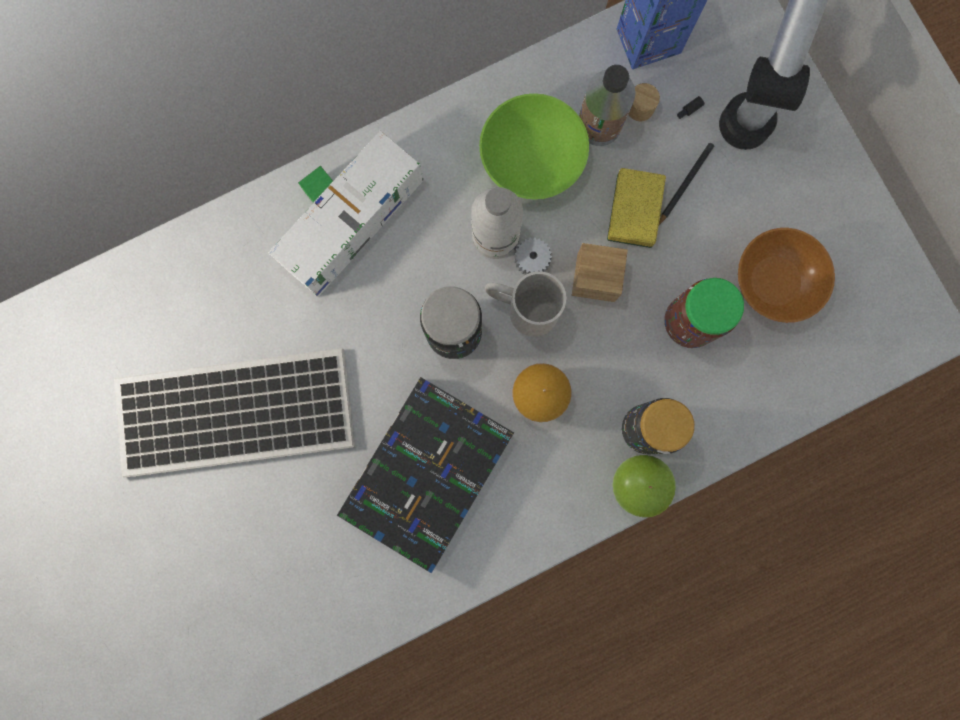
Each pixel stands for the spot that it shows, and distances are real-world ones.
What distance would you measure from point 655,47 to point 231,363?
0.69 m

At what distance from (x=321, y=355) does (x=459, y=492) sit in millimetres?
254

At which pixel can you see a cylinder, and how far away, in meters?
(644, 102), 1.130 meters

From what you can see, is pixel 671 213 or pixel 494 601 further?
pixel 494 601

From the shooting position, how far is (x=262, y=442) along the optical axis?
3.598ft

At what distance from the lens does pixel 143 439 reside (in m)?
1.10

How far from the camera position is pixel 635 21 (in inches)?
43.05

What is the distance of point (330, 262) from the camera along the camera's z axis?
1.07 meters

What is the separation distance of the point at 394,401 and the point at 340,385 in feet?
0.24

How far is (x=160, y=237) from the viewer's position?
45.08 inches

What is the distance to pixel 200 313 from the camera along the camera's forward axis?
113.3 centimetres

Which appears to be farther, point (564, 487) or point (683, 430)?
point (564, 487)

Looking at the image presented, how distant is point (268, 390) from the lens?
110.4 centimetres

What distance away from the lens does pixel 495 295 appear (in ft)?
3.61

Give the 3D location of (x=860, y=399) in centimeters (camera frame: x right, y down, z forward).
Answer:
(50.0, 5.2, 112.0)

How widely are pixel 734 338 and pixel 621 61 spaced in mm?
411

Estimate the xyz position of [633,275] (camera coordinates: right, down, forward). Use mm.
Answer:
(205, -113, 1139)

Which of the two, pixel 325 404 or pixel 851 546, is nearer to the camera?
pixel 325 404
